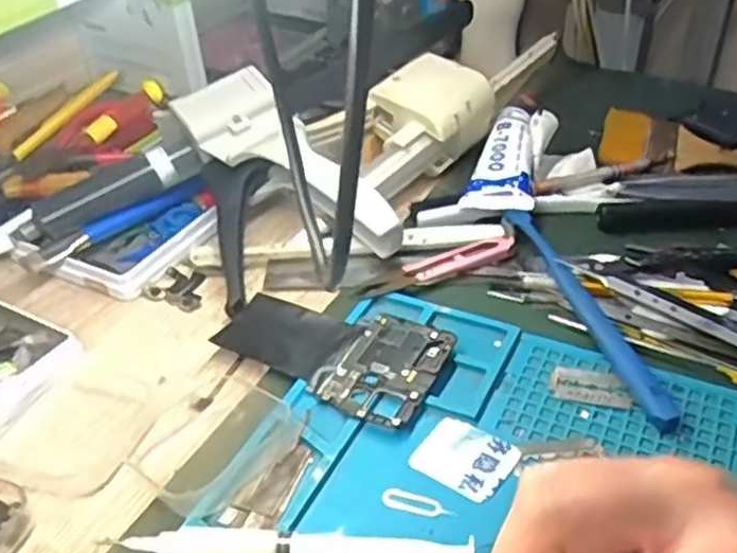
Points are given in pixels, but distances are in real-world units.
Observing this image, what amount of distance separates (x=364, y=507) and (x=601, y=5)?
1.003 m

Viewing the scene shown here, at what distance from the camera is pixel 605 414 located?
344 millimetres

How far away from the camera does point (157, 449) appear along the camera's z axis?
13.71 inches

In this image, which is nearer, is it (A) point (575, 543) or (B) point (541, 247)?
(A) point (575, 543)

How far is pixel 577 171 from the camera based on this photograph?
0.514m

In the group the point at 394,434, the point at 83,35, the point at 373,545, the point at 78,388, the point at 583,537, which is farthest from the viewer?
the point at 83,35

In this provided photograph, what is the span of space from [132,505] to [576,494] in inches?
8.15

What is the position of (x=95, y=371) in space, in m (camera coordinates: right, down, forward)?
(-0.135, 0.048, 0.393)

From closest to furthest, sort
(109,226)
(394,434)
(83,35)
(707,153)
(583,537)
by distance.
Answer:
(583,537) < (394,434) < (109,226) < (707,153) < (83,35)

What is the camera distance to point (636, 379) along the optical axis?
0.351 m

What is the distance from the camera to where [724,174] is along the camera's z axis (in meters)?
0.505

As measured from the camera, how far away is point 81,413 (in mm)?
371

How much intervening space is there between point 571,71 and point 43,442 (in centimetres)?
51.4

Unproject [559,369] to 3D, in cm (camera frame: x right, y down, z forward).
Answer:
(9.5, 4.6, 36.8)

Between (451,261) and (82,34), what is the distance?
0.339 metres

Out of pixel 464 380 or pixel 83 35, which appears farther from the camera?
pixel 83 35

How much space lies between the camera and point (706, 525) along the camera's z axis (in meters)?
0.188

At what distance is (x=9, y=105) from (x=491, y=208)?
33.3cm

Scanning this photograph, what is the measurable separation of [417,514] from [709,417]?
14.8 cm

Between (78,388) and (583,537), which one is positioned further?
(78,388)

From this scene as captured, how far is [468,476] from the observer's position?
321 mm

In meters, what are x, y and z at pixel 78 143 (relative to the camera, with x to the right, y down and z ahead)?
(-0.189, -0.086, 0.535)

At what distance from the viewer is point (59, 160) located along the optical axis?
509 mm
